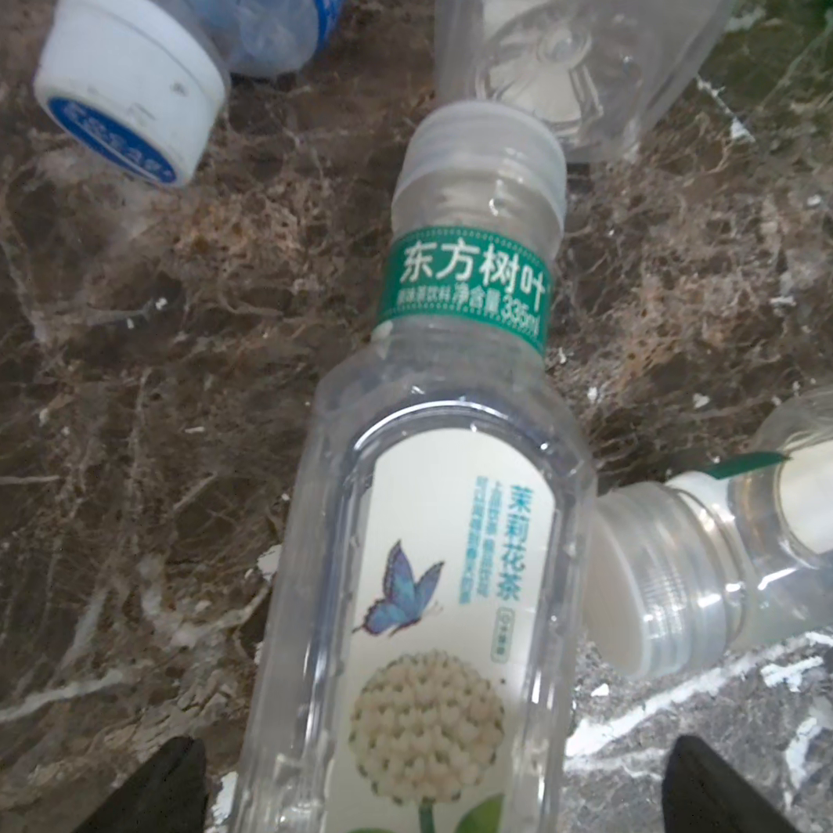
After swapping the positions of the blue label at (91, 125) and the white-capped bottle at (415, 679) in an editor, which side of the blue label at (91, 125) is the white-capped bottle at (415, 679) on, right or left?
left
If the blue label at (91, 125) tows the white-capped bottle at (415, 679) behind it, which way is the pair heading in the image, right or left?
left
